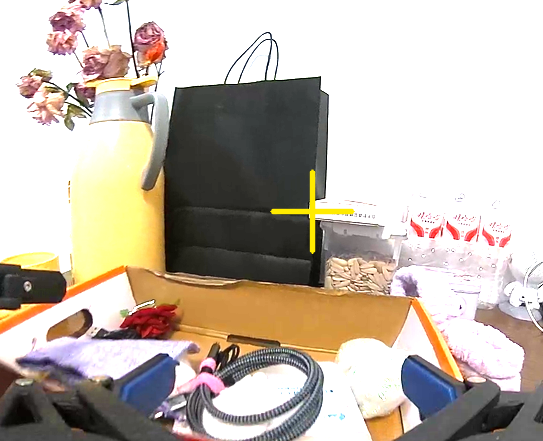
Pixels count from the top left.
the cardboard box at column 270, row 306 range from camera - 14 in.
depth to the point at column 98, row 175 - 16 in.
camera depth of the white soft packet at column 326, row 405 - 7 in.
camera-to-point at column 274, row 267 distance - 20 in.
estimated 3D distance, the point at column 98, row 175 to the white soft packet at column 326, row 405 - 15 in.
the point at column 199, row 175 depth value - 22 in.
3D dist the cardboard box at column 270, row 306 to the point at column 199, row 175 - 11 in.
